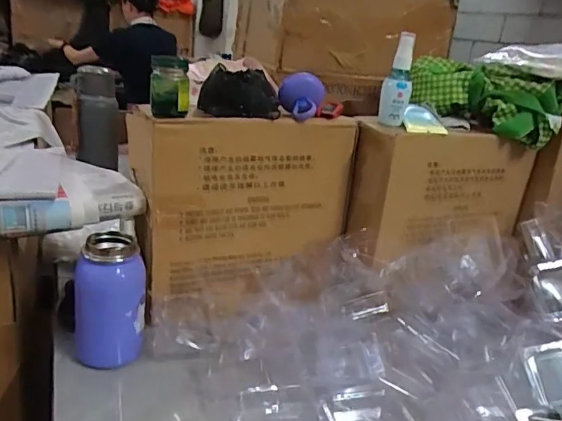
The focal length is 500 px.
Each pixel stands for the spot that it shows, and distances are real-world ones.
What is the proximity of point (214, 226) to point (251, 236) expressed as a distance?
5.8 cm

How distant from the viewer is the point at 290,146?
655 millimetres

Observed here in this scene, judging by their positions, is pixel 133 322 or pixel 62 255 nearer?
pixel 133 322

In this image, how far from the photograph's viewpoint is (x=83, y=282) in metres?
0.537

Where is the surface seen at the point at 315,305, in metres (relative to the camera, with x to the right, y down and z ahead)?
(0.044, 0.122, 0.633)

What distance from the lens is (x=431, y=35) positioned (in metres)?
0.951

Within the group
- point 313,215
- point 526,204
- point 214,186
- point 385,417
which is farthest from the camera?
point 526,204

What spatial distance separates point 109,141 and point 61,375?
644 mm

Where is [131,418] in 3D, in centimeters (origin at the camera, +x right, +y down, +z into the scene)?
(-15.0, 20.9, 49.7)

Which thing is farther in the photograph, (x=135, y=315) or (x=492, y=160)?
(x=492, y=160)

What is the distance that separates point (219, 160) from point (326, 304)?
22.5cm

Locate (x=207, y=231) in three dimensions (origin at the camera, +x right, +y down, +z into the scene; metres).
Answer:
(-0.095, 0.027, 0.645)

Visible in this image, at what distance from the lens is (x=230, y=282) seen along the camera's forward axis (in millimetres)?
681

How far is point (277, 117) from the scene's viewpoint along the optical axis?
648 millimetres

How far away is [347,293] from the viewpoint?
621 mm

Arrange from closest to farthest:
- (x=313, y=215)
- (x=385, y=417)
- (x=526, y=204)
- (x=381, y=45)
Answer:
(x=385, y=417)
(x=313, y=215)
(x=526, y=204)
(x=381, y=45)

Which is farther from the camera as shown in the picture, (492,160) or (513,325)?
(492,160)

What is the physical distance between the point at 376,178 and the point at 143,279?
332 millimetres

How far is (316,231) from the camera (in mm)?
715

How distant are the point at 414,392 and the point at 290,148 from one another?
331mm

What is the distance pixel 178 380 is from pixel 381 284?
27.9 cm

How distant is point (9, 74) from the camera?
1.689 meters

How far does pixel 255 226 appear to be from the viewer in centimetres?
67.7
